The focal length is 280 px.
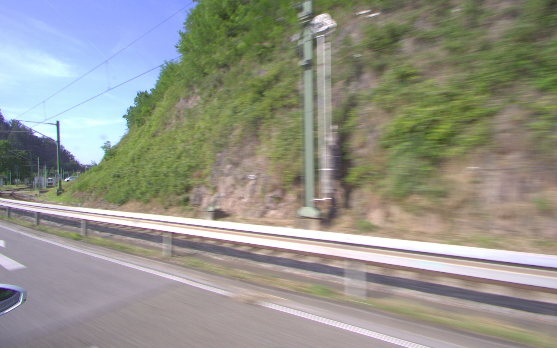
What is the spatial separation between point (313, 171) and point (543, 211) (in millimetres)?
6260

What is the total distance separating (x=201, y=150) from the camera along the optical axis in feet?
55.7

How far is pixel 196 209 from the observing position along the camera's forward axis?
47.9 ft

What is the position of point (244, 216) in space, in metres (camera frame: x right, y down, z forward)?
(-1.47, 1.55, 12.28)

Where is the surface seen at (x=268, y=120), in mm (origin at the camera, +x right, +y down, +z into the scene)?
(-513, -2880, 14553)

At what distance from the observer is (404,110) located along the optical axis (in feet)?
28.7

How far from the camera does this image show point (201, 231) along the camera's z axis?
532 cm

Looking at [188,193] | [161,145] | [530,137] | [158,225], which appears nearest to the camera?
[158,225]

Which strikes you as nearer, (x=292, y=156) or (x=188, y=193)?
(x=292, y=156)

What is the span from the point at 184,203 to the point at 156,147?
321 inches

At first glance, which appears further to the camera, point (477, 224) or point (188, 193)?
point (188, 193)

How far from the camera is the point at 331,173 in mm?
9680

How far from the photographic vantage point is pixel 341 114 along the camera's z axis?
38.0ft

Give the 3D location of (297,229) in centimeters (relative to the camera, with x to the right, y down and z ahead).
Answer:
(65, 172, 1006)

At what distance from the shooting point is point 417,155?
8.49 m

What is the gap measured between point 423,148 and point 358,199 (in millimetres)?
2695

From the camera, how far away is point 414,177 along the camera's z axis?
29.3 feet

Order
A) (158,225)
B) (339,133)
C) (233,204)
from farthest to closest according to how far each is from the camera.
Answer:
(233,204)
(339,133)
(158,225)

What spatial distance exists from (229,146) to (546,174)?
1243cm

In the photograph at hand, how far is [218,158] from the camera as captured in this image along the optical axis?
15.1 metres

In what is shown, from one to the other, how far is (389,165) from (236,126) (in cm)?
865

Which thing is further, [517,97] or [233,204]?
[233,204]

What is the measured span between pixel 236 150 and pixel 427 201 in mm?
9065
